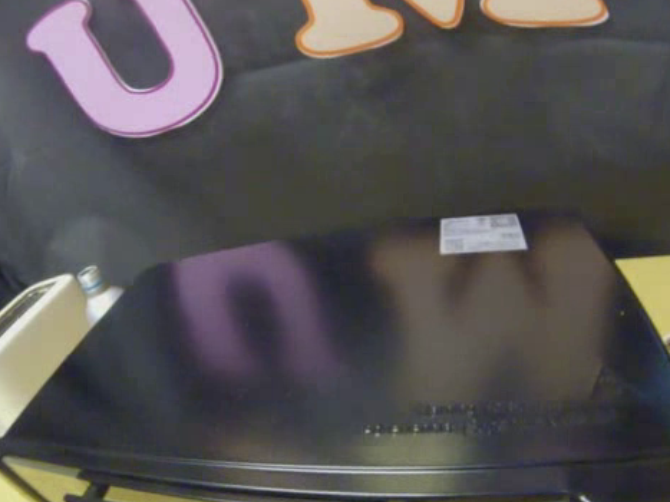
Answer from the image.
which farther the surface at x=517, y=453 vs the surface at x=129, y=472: The surface at x=129, y=472
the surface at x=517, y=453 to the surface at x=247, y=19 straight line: 56.5 cm
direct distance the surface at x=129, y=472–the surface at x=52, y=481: 6.1 cm
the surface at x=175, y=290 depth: 29.1 cm
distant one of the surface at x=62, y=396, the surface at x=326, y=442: The surface at x=62, y=396
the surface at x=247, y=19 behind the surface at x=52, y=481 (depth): 33.4 cm
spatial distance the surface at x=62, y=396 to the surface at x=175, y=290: 10.9 cm
